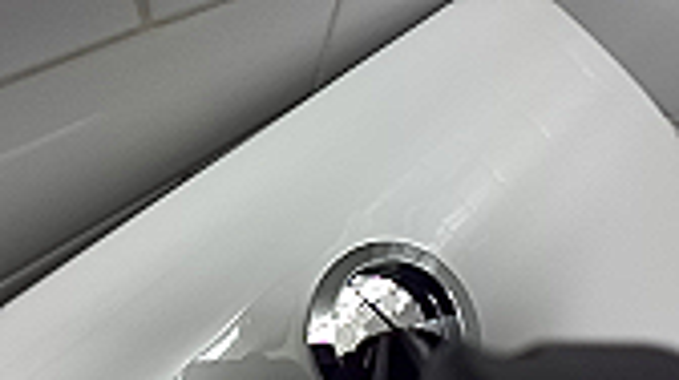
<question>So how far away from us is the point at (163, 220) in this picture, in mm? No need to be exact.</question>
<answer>198</answer>
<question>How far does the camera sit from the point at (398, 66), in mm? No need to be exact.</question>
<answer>270</answer>
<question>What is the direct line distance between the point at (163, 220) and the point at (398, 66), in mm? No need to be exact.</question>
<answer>193</answer>
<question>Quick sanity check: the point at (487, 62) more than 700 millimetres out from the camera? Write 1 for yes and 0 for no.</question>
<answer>0</answer>
